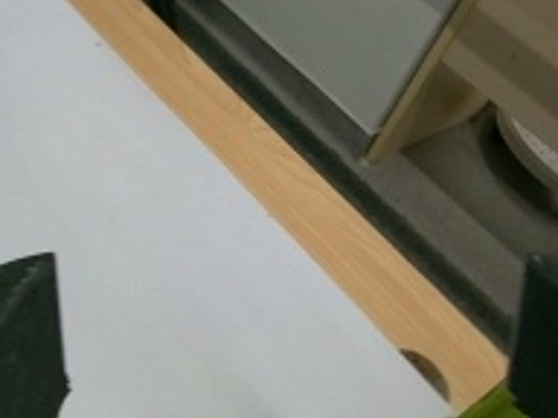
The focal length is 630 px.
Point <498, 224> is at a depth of 1.71 metres.
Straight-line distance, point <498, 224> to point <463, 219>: 0.11 metres.
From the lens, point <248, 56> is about 1.78 metres away.
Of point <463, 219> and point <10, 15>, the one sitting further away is point <463, 219>.
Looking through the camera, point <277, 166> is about 0.52 metres away.
